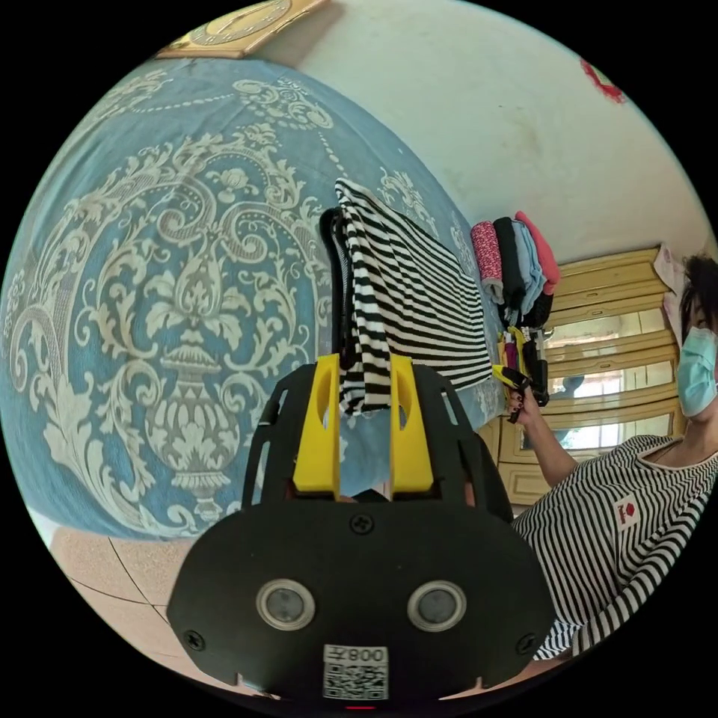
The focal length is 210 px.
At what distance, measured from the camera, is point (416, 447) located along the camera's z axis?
73mm

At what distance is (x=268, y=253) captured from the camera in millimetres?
167

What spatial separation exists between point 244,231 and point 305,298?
0.088m

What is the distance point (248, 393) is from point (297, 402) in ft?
0.264

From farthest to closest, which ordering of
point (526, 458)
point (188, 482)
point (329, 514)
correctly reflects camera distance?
point (526, 458) → point (188, 482) → point (329, 514)

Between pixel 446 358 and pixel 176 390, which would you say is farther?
pixel 446 358

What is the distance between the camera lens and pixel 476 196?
0.666 metres

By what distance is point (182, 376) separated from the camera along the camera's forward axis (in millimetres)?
113

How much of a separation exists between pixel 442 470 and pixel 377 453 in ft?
0.587

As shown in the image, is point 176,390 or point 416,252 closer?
point 176,390

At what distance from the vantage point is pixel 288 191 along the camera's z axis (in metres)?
0.182

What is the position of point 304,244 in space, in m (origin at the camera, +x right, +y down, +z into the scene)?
(-0.061, -0.128, 0.195)

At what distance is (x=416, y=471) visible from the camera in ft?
0.216

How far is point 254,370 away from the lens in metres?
0.152

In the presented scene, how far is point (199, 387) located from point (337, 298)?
14.6cm

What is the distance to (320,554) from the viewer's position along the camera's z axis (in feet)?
0.131

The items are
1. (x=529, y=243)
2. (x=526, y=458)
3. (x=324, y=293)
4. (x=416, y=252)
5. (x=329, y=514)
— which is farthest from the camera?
(x=526, y=458)

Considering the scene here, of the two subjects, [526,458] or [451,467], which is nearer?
[451,467]

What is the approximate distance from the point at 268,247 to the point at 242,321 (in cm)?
7.7

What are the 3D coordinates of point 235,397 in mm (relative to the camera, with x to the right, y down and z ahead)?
(-93, 23, 139)

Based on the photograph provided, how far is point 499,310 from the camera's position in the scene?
90.0 cm

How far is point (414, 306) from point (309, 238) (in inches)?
7.05

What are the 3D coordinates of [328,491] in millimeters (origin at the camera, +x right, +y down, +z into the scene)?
(-11, 41, 62)
